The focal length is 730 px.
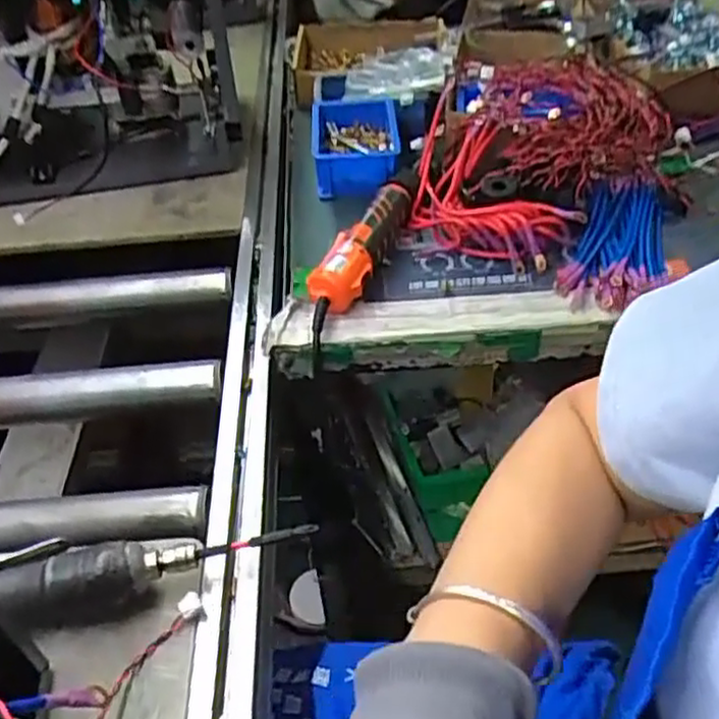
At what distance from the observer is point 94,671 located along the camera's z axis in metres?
0.465

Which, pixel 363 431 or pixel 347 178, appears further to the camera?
pixel 363 431

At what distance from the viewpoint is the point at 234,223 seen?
0.857m

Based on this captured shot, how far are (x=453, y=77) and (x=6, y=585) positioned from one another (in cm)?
71.6

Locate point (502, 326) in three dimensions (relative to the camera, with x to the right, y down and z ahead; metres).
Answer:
(0.129, -0.030, 0.652)

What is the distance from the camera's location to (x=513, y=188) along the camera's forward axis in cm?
73.0

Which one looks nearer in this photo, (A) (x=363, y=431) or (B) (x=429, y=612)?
(B) (x=429, y=612)

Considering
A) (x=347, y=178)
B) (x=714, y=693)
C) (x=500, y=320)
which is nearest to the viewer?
(x=714, y=693)

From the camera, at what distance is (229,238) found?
85.0 centimetres

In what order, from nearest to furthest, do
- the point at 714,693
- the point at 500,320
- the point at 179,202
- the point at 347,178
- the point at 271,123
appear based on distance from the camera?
the point at 714,693 → the point at 500,320 → the point at 347,178 → the point at 179,202 → the point at 271,123

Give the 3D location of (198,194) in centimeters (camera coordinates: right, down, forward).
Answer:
(-20.0, -20.5, 89.9)

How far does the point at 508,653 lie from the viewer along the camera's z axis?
0.285 m

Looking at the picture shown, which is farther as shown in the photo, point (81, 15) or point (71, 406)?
point (81, 15)

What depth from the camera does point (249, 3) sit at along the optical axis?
1372 mm

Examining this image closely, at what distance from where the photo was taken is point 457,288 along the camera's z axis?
2.266ft

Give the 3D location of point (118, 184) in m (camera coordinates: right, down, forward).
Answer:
(-0.310, -0.225, 0.934)

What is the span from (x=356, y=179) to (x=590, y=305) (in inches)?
11.69

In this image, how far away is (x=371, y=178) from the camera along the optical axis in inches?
31.67

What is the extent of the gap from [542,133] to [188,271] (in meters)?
0.409

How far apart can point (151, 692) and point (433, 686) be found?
272mm

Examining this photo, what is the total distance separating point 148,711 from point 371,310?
1.213 ft

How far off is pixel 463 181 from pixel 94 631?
0.547 meters

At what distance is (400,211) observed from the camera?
75.0 cm
